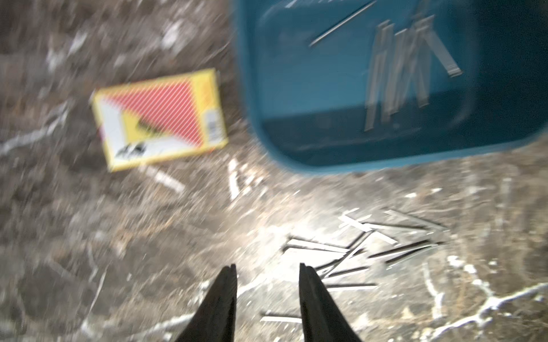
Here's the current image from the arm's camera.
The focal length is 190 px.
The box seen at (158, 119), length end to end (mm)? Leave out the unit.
111
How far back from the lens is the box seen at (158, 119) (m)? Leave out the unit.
0.175
